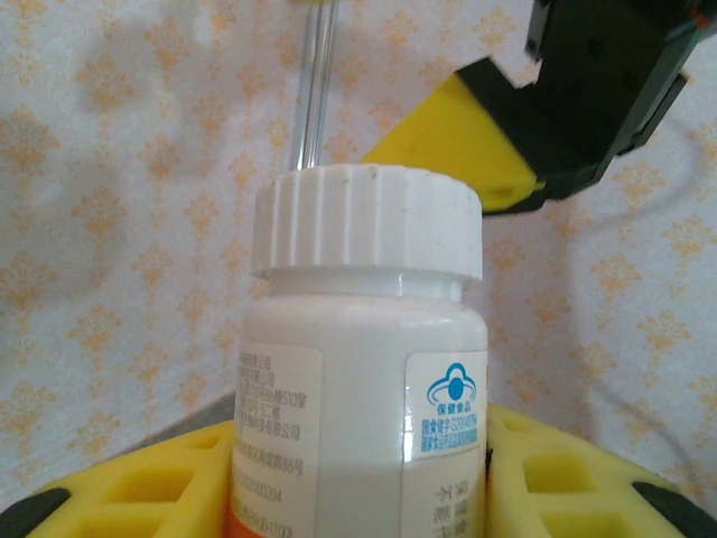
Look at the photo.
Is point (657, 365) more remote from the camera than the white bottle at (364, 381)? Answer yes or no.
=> yes
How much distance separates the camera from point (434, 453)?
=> 6.0 cm
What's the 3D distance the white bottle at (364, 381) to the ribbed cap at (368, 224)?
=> 2.1 cm
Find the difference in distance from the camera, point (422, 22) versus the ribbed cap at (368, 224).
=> 58.8 cm
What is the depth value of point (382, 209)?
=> 6.2 cm
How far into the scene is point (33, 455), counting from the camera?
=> 43.0 cm
